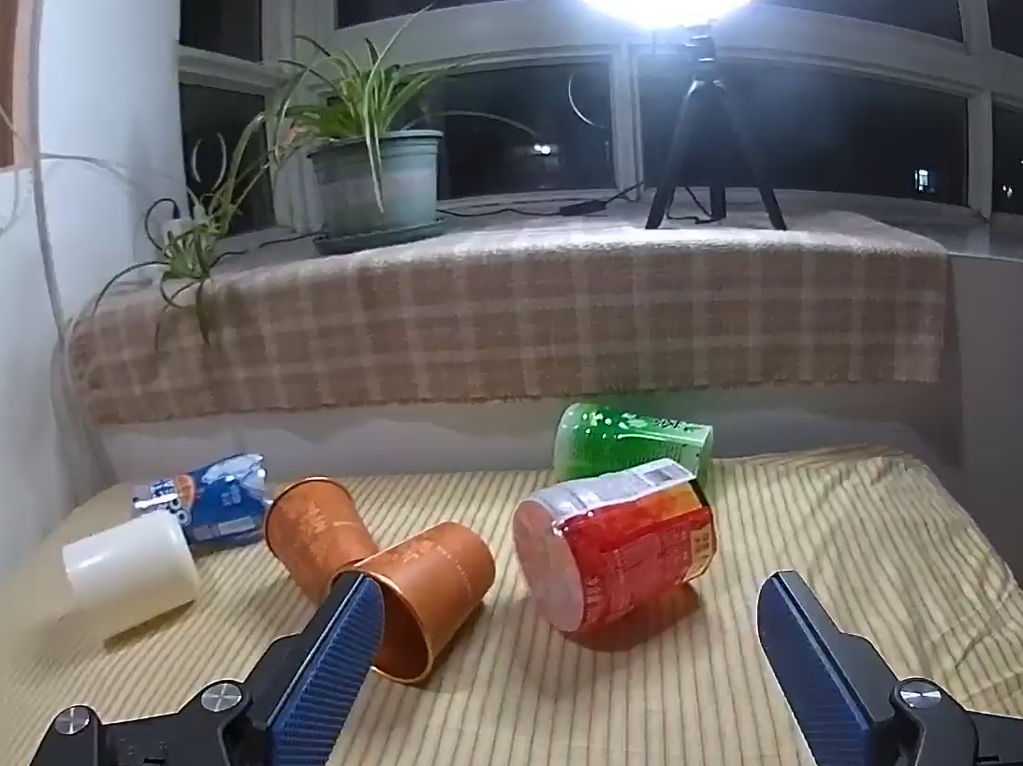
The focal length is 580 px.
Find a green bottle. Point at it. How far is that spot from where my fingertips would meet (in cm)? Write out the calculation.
Where the fingertips would meet: at (576, 582), depth ≈ 12.9 cm
Green bottle: at (594, 438), depth ≈ 44.1 cm
Forward = object depth - fingertip depth = 44.1 - 12.9 = 31.2 cm
Right of the fingertips ≈ 1.7 cm
Down from the fingertips ≈ -2.5 cm
Distance = √(forward² + right² + down²) = √(31.2² + 1.7² + (-2.5)²) = 31.3 cm
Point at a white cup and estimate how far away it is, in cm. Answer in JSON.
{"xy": [132, 572], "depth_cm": 29.7}
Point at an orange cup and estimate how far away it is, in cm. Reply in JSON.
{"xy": [433, 577], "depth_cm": 29.7}
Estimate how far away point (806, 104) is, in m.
1.078
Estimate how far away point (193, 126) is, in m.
0.748
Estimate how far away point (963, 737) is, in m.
0.059
